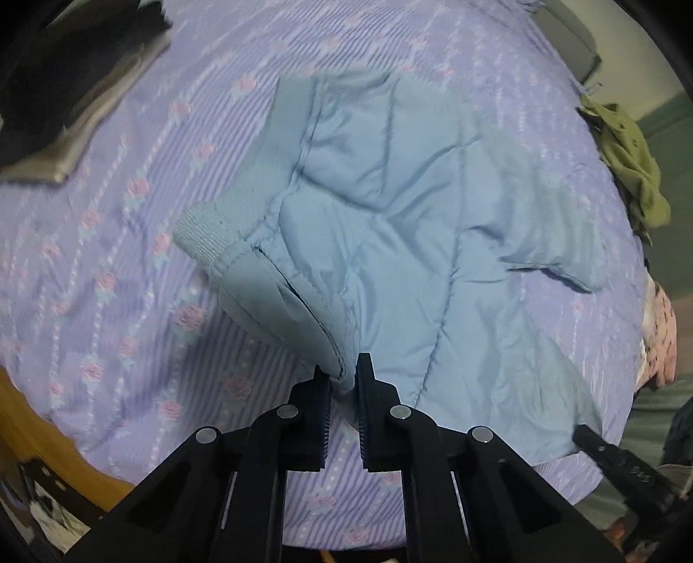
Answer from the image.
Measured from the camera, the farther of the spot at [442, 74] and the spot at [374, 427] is the spot at [442, 74].
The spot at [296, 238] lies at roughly 18.0 cm from the camera.
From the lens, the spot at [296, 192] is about 19.3 cm away.
